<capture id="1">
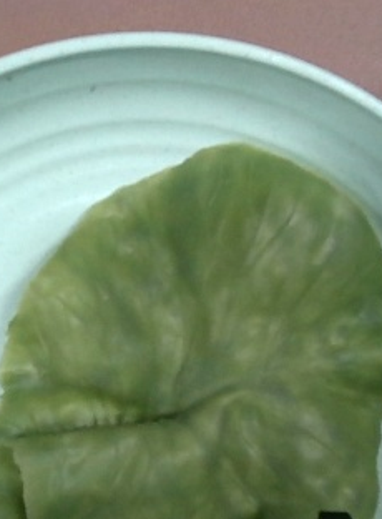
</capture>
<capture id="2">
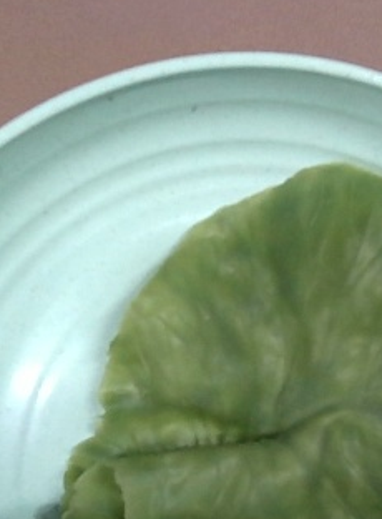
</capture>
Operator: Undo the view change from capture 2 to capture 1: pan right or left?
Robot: left
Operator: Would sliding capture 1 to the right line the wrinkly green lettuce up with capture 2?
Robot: yes
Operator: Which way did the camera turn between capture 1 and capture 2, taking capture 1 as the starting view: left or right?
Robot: left
